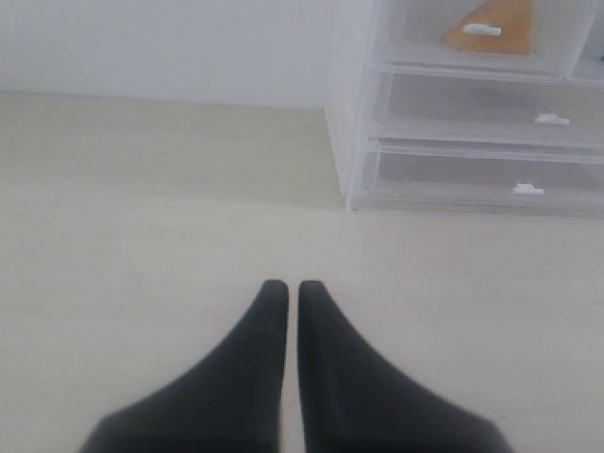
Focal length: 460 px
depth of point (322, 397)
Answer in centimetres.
Somewhere near 6.6 cm.
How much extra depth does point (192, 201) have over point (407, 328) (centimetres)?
Point (192, 201) is 11.3 cm farther back.
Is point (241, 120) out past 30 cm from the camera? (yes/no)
Yes.
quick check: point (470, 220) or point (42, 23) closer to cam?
Pretty sure it's point (470, 220).
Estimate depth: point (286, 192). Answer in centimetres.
Approximately 49.5 cm.
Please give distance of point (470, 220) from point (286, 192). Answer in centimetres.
Somewhere around 19.4 cm.
